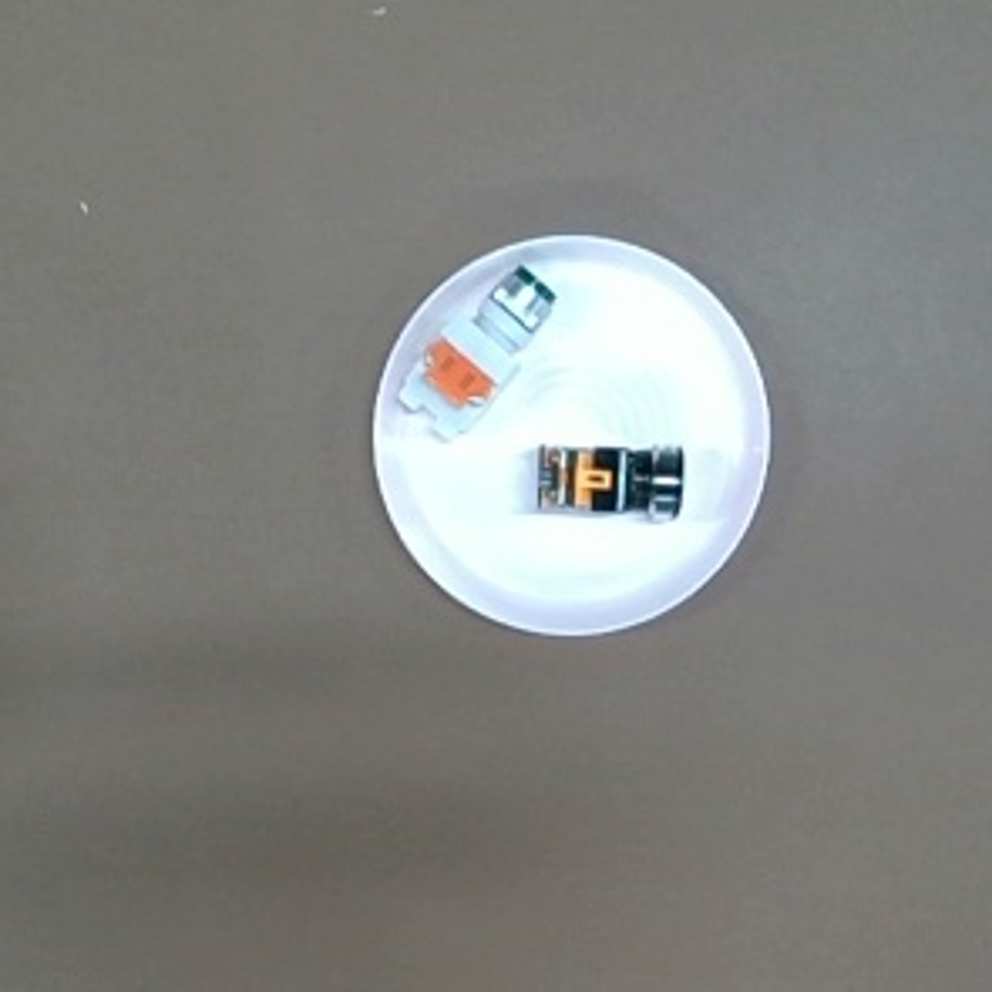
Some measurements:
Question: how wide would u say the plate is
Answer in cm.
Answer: 18 centimetres

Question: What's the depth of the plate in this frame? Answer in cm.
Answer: 62 centimetres

